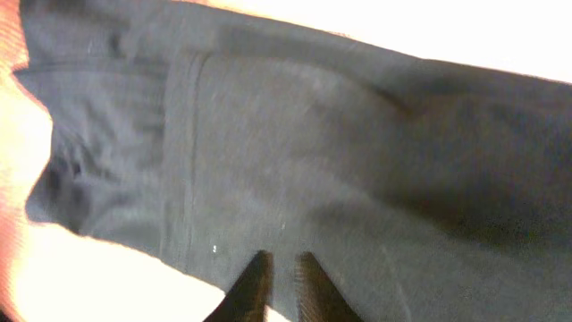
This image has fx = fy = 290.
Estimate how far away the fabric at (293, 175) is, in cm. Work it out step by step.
Physical size ≈ 13.6 cm
Endpoints: (274, 267), (323, 33)
Apparent size = √((323 − 274)² + (267 − 33)²) = 239 px
Distance = focal length × physical size / apparent size = 290 × 13.6 / 239 = 16.5 cm
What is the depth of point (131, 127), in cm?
19.5
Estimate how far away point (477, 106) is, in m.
0.14
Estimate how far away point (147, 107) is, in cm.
19.0
